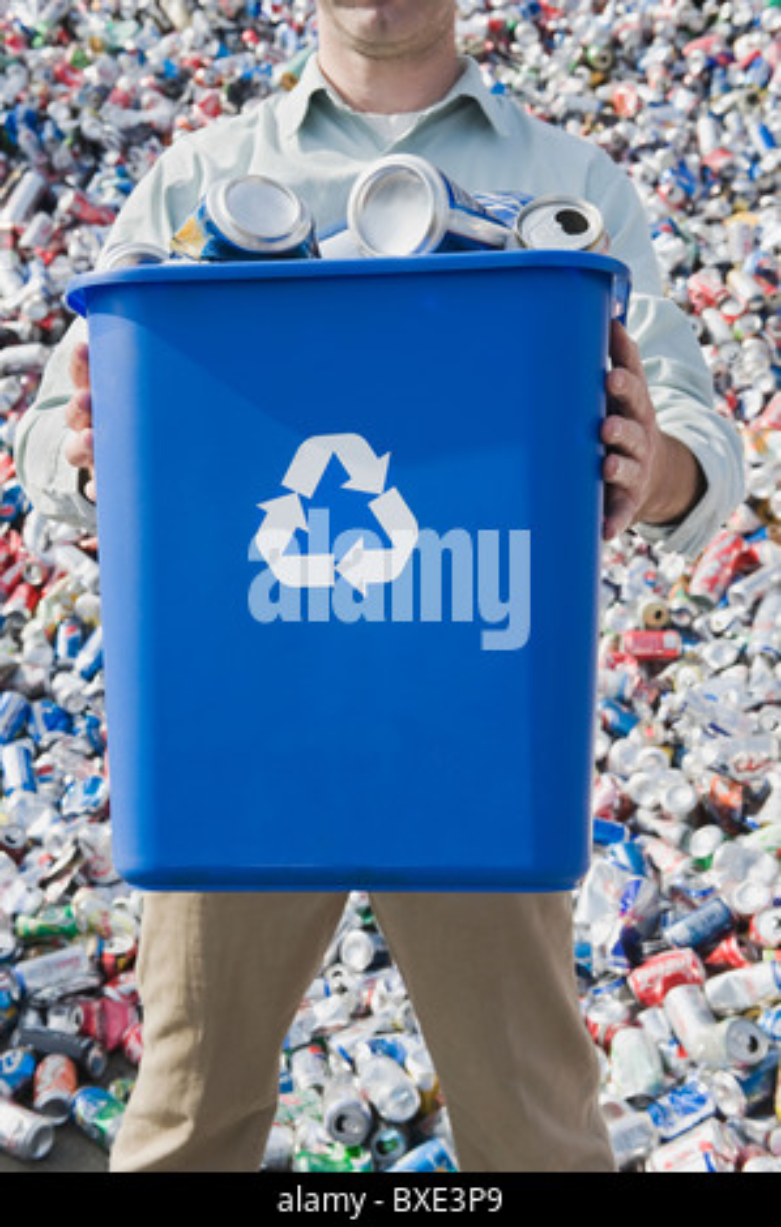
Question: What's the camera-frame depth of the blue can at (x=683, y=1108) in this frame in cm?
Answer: I'd say 286 cm.

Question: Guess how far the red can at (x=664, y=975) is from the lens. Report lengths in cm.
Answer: Around 308 cm.

